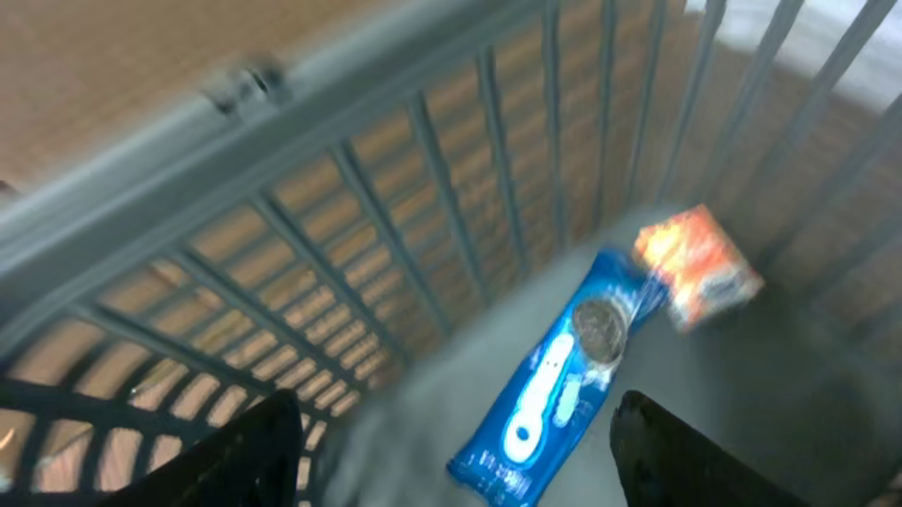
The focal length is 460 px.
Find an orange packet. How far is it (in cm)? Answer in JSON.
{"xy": [687, 251], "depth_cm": 33.5}
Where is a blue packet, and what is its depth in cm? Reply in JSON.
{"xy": [509, 462], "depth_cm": 29.4}
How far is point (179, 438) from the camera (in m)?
0.241
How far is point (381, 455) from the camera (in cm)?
32.5
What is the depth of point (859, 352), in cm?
29.8
